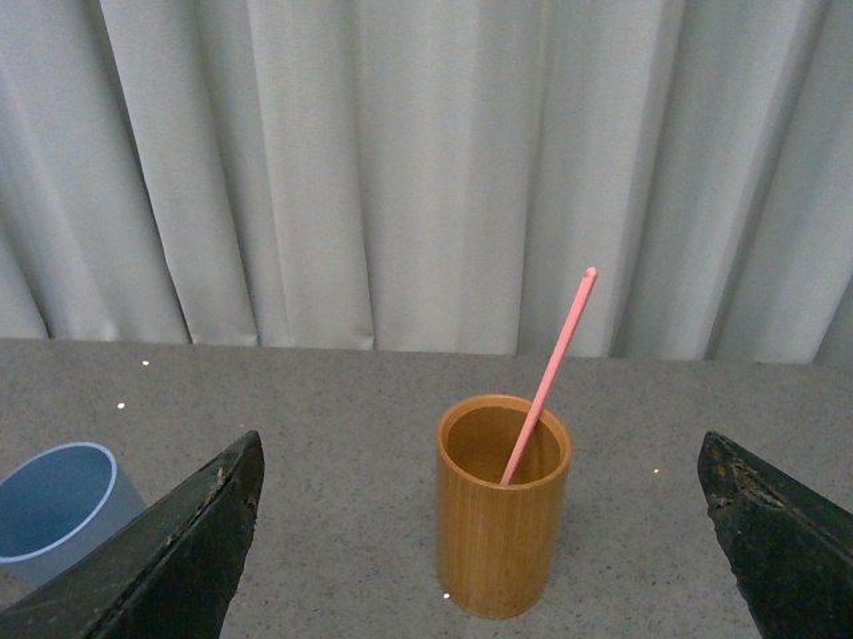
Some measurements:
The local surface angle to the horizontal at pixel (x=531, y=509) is 89 degrees.
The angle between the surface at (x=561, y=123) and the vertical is 1 degree.
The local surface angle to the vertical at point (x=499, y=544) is 0 degrees.
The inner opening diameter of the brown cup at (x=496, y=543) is 3.0 inches.
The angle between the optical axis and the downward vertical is 60 degrees.
